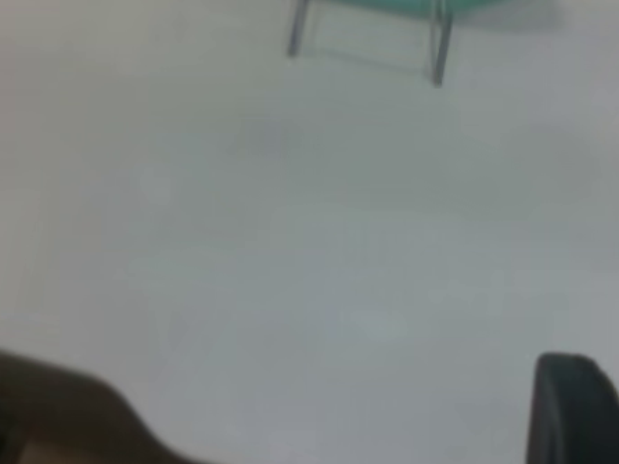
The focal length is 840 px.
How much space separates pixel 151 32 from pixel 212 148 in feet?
0.273

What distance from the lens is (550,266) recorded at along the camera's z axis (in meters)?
0.433

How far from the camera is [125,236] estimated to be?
1.462 ft

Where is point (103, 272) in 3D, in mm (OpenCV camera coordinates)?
(-107, 21, 439)

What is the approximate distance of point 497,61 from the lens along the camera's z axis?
47.2 centimetres

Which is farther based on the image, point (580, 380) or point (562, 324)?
point (562, 324)

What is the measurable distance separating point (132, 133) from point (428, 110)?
0.164m

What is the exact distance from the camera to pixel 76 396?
419 mm

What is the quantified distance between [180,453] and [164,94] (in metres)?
0.195

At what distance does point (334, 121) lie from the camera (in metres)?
0.463

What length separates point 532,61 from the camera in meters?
0.471

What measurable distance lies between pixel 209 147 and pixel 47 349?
0.134 meters

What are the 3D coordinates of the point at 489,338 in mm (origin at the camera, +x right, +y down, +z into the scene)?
(90, 53, 422)

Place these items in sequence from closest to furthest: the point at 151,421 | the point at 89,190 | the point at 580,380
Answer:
the point at 580,380 → the point at 151,421 → the point at 89,190

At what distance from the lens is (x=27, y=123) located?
46.8 cm

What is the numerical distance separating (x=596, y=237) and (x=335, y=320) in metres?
0.142

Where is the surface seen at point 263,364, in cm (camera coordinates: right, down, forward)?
(-2.3, 6.6, 42.1)

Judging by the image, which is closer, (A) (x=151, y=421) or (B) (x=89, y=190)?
(A) (x=151, y=421)

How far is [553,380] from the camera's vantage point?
4.47 inches

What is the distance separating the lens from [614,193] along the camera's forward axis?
444mm

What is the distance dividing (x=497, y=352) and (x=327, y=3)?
8.69 inches

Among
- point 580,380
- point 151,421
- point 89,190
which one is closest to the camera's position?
point 580,380
